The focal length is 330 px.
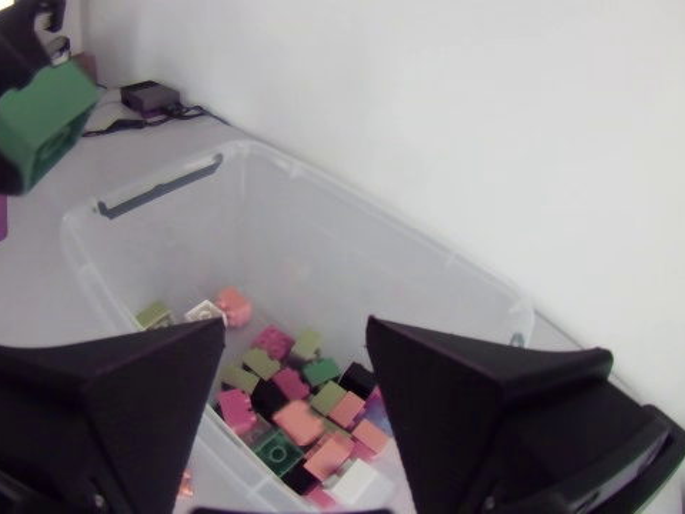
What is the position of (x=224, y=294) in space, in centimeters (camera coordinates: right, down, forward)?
(-12.3, 4.1, 32.4)

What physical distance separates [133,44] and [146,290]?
123.0cm

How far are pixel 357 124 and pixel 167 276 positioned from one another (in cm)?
40.0

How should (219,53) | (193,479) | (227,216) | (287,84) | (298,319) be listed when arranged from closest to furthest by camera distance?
(193,479), (227,216), (298,319), (287,84), (219,53)

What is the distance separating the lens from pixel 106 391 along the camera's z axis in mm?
40

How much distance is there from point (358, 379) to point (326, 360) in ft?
0.115

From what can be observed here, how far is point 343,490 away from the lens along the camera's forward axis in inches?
7.17

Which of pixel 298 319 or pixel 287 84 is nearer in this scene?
pixel 298 319

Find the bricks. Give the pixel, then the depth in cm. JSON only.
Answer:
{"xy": [291, 407], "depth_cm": 23.6}

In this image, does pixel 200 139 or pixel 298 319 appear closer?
pixel 298 319

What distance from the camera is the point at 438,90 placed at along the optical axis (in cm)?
40.7

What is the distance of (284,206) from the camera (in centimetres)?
27.0

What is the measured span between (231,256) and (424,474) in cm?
29.2

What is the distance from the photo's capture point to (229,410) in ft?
0.709

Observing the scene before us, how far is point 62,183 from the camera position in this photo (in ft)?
1.463

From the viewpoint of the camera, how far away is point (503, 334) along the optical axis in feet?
0.627

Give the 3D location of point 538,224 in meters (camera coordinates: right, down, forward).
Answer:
(0.284, -0.041, 0.404)

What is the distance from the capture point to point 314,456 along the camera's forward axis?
0.203 metres
